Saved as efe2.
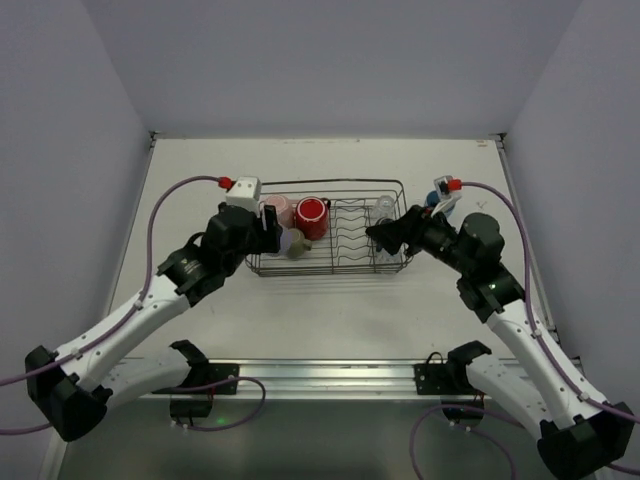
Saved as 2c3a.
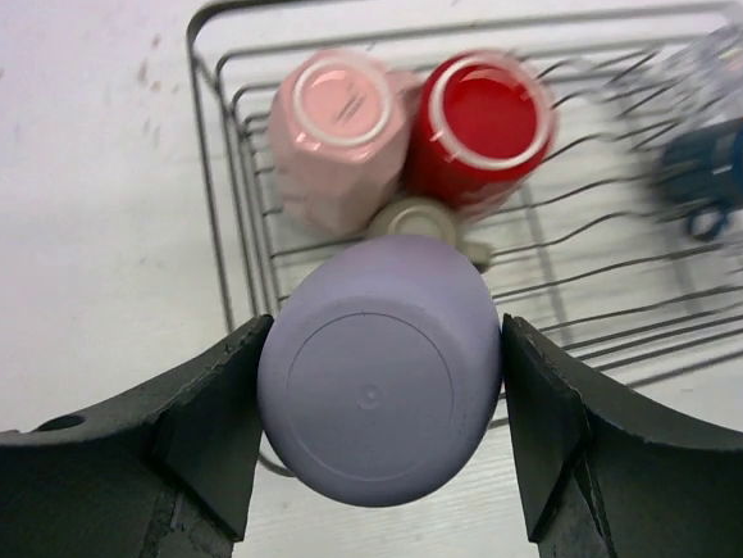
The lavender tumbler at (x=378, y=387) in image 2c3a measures 2.4 in across.
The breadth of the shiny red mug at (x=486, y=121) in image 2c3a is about 3.1 in.
